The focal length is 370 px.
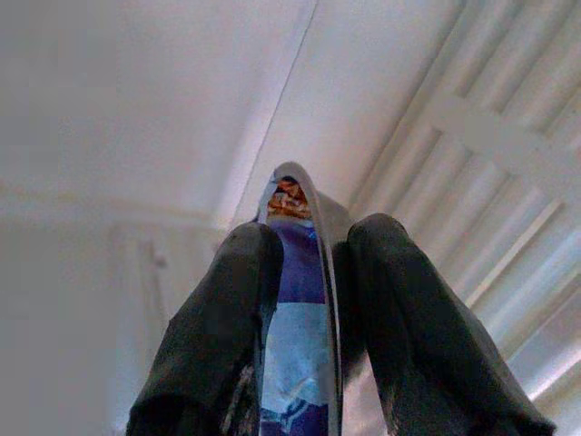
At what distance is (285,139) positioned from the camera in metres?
0.259

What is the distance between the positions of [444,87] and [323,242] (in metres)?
0.237

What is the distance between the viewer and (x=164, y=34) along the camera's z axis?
0.199 metres

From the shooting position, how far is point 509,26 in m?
0.235

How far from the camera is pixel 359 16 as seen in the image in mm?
225

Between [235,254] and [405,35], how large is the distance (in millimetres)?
233

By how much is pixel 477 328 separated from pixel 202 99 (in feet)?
0.688

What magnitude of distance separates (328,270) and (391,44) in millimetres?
218

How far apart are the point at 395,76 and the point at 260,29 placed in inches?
4.13

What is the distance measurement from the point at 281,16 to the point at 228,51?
0.038 m

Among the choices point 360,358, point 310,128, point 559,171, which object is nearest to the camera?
point 360,358

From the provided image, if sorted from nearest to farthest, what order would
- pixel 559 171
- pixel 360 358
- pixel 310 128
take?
pixel 360 358
pixel 559 171
pixel 310 128

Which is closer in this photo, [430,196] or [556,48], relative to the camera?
[556,48]

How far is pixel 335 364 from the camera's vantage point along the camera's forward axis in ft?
0.245

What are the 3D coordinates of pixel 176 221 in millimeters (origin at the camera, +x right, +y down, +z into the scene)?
(-86, 6, 273)

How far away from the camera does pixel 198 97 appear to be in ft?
0.743

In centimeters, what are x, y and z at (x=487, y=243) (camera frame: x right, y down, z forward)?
(12.9, 2.0, 23.7)

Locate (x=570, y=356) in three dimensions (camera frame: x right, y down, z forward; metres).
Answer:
(0.151, 0.077, 0.195)

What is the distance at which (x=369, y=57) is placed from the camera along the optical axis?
24.6 centimetres

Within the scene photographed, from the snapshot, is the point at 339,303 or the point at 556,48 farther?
the point at 556,48

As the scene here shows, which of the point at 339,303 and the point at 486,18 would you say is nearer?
the point at 339,303

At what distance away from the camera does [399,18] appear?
0.237m

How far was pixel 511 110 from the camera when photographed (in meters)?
0.231
